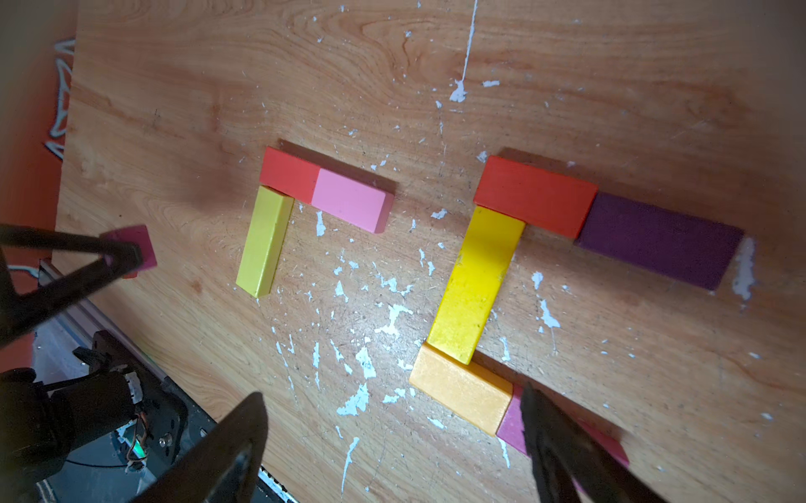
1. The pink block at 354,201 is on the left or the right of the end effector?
Left
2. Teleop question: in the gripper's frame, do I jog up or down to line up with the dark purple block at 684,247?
Up
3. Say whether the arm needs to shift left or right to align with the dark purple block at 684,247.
Right
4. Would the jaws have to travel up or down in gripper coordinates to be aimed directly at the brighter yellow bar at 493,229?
Up
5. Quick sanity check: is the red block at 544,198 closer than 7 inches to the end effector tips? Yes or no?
Yes
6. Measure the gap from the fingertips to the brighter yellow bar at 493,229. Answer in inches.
Around 4.4 inches
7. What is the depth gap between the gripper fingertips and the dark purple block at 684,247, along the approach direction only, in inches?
Around 2.3 inches
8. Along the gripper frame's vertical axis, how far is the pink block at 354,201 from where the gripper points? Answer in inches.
0.9 inches up
